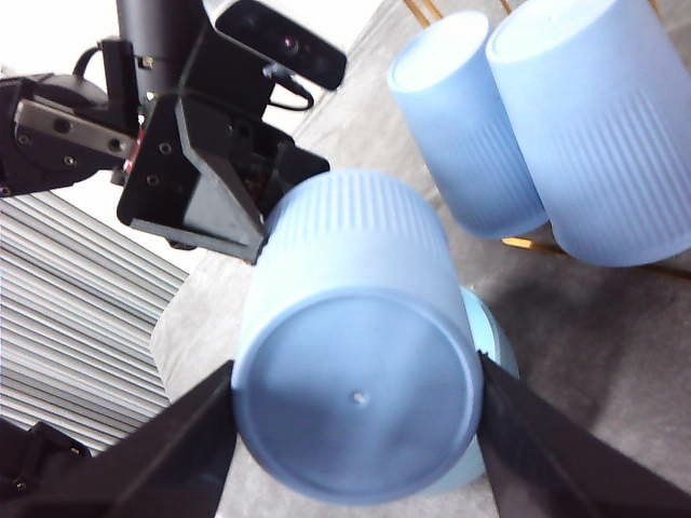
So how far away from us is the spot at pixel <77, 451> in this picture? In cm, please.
Seen from the camera, the spot at pixel <77, 451> lies at a depth of 41.2 centimetres.
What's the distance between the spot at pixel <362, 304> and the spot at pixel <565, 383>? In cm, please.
From the spot at pixel <362, 304> to the spot at pixel <565, 383> it is 20.0 centimetres.
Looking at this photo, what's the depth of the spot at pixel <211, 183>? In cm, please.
Relative to the camera, the spot at pixel <211, 183> sits at a depth of 18.6 centimetres.
